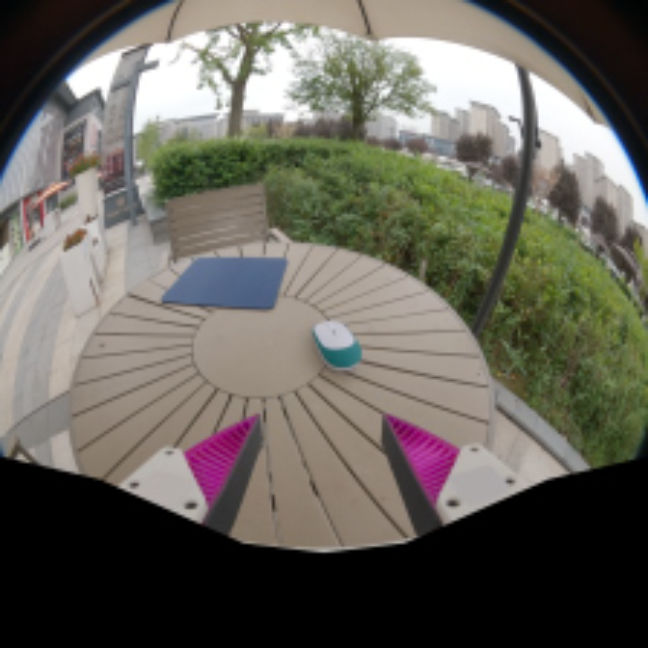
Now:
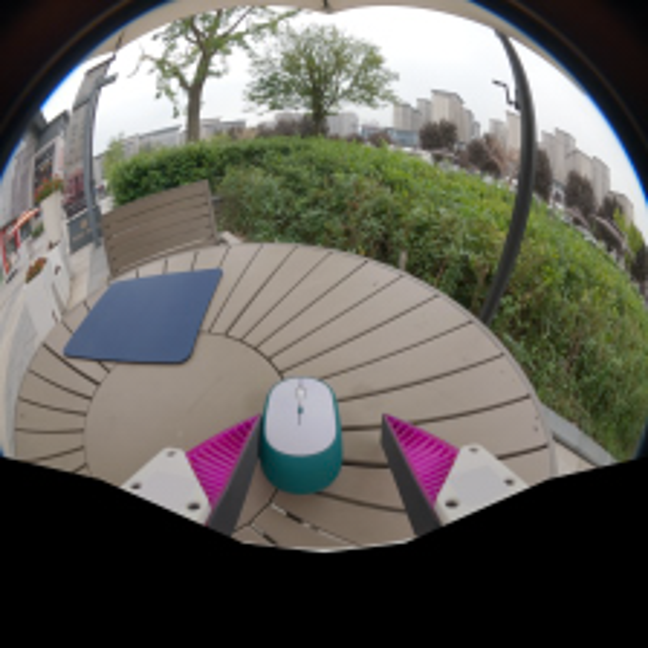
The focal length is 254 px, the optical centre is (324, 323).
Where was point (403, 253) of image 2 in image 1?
[424, 261]
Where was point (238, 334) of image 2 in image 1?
[303, 297]
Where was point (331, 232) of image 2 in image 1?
[362, 237]
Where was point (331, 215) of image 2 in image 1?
[363, 221]
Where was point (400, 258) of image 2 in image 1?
[421, 266]
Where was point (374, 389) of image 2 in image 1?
[379, 332]
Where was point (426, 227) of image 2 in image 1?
[446, 240]
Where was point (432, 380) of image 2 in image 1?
[413, 334]
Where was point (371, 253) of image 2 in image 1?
[396, 258]
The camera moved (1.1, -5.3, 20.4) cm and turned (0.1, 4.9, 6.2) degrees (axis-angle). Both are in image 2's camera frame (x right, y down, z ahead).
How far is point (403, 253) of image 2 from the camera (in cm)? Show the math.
Match in image 1: (424, 261)
Lens distortion: too large to triangulate
Depth by eye ≈ 148.9 cm
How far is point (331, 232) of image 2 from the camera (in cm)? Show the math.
Match in image 1: (362, 237)
Lens distortion: small
Corrected for the turn = (362, 237) rotated by (-0.1, -4.9, -6.2) degrees = (331, 236)
Shift in y = 236 − 232 = 4 px, too small to triangulate
Depth by eye ≈ 181.3 cm
